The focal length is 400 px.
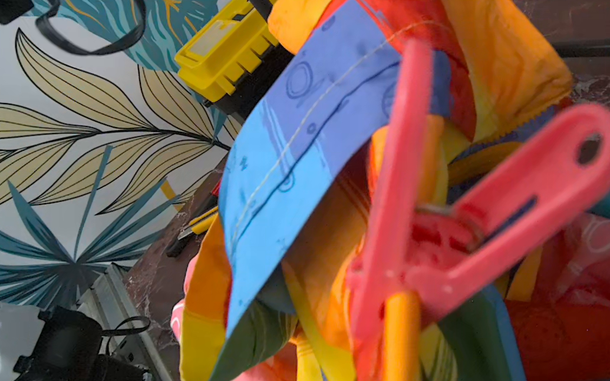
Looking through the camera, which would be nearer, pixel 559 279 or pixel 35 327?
pixel 559 279

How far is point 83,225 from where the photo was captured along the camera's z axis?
792mm

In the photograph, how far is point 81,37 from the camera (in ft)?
2.309

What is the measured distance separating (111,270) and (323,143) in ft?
2.589

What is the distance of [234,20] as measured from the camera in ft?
2.120

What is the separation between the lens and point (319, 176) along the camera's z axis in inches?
4.73

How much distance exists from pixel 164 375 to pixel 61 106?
431mm

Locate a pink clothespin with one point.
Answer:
[474, 209]

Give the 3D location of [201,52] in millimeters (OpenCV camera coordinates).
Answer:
(-160, -208, 662)

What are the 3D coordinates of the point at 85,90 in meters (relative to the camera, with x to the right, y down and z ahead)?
(-0.350, -0.158, 0.730)

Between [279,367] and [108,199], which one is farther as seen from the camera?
[108,199]

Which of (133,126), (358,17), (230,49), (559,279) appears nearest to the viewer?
(358,17)

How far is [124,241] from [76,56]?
0.314 meters

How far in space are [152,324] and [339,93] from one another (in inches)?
23.63

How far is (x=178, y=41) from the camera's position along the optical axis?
77.7 cm

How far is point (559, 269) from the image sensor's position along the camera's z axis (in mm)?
220

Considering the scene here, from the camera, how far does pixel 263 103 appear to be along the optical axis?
0.152 m

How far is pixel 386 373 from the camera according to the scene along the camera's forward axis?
70 mm
